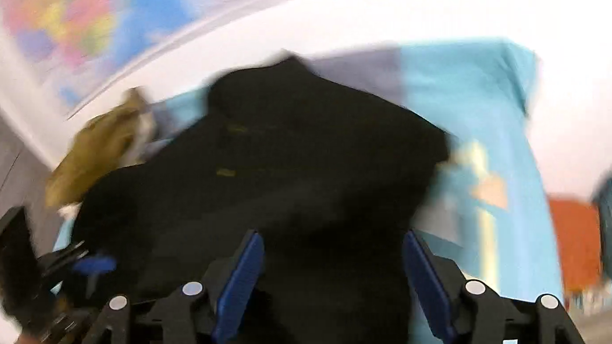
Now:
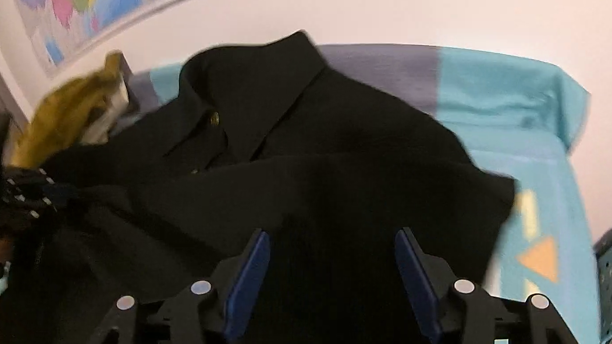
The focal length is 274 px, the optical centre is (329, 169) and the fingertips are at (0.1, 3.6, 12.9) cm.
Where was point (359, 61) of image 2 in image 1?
[339, 65]
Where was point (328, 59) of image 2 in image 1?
[314, 68]
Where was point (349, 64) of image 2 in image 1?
[332, 69]
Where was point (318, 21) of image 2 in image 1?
[299, 40]
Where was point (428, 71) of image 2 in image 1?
[394, 64]
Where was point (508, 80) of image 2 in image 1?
[461, 58]
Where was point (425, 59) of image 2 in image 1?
[390, 54]
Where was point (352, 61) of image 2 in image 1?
[334, 66]
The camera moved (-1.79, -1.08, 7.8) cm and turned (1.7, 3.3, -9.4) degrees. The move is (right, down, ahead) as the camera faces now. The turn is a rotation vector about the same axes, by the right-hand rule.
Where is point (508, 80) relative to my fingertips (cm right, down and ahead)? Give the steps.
Same point in image 1: (461, 58)
Lens distortion: too large to triangulate
Depth ~ 22.9 cm
Right of the camera ~ 18.6 cm
Down from the camera ~ -9.3 cm
Offset = (right, down, depth) - fingertips = (18.6, -9.3, 22.9) - (0.1, 3.6, 12.9) = (18.5, -12.9, 10.0) cm
Would the fingertips close on that exact spot? no
